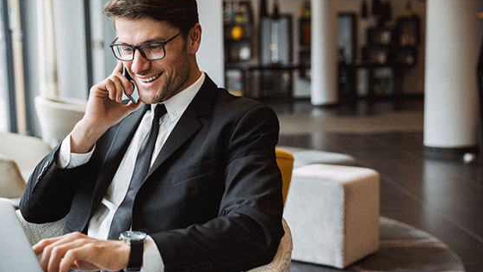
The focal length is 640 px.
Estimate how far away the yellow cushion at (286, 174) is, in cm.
288.5
